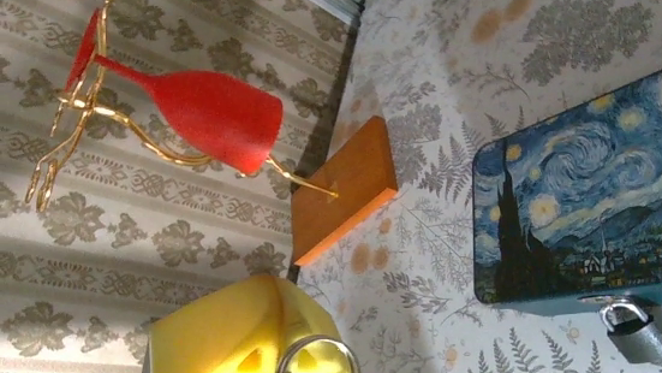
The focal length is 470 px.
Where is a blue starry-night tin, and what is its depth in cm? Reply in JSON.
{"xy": [613, 189], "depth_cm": 28.3}
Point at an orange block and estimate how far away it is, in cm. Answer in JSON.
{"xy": [346, 189], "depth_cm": 62.5}
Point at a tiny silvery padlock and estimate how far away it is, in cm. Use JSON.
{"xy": [637, 331], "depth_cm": 29.7}
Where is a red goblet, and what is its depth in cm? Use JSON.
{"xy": [206, 111], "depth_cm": 41.8}
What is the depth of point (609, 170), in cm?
28.8
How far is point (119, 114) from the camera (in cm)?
48.4
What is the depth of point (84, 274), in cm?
60.4
